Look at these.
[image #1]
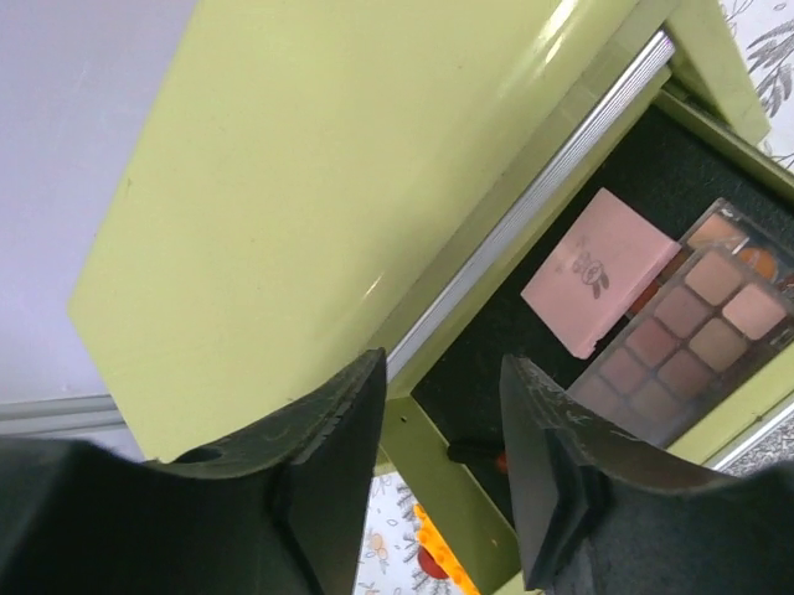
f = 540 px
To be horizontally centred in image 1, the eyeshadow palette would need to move left.
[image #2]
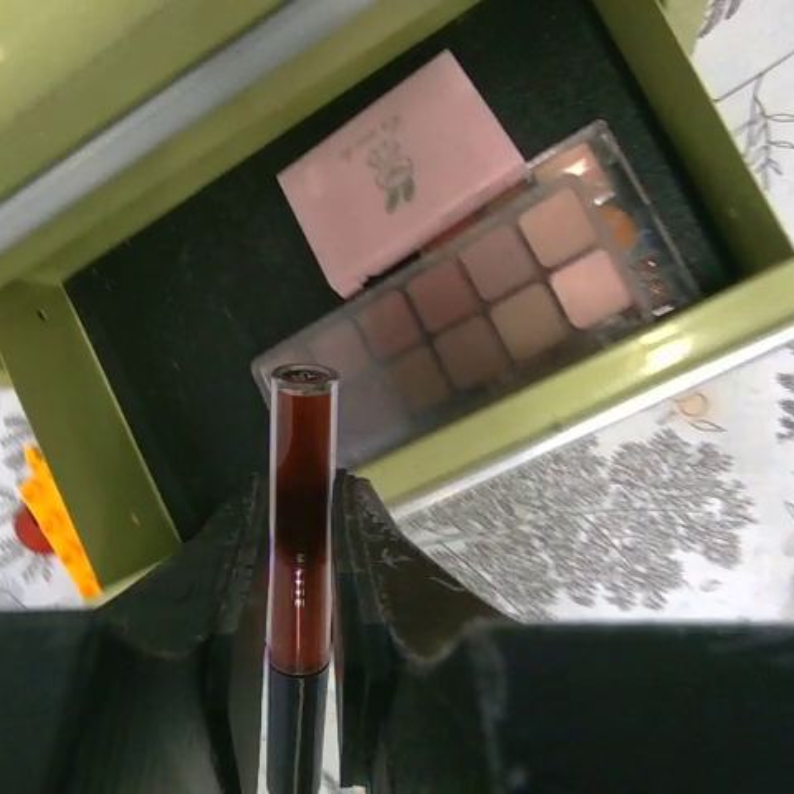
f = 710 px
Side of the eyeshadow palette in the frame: right.
